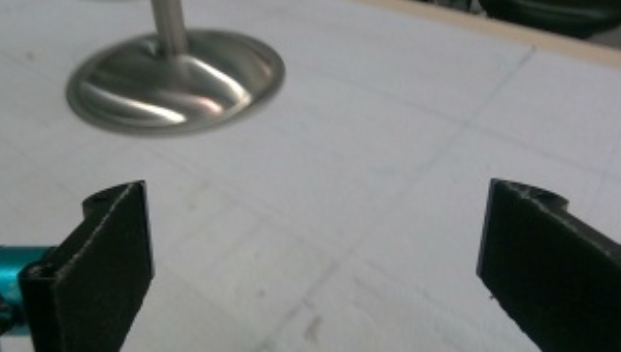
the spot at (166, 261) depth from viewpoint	18.4cm.
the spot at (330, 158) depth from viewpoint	24.1cm.
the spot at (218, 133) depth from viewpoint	25.5cm.
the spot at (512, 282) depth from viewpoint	9.4cm.
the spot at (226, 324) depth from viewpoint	16.3cm.
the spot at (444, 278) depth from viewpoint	18.4cm.
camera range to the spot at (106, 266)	7.5cm.
